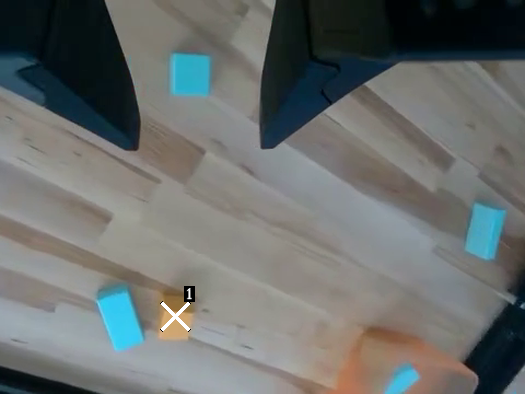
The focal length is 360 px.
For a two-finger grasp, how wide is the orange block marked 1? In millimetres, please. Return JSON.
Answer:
{"result_mm": 33}
